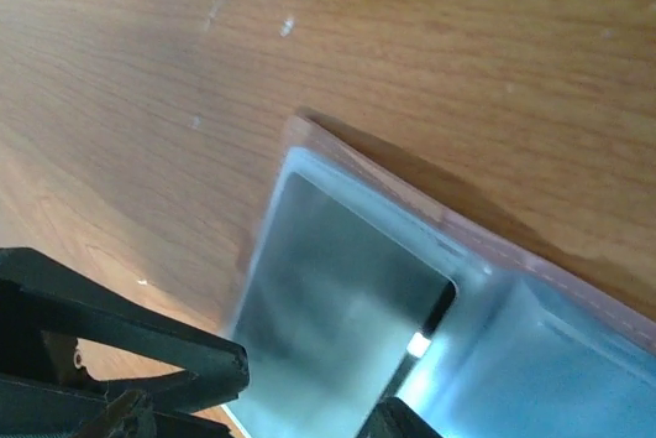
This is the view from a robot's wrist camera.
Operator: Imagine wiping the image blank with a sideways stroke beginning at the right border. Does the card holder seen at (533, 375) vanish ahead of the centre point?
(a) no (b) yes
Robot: b
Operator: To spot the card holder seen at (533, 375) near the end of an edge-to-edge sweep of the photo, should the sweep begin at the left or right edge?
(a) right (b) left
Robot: b
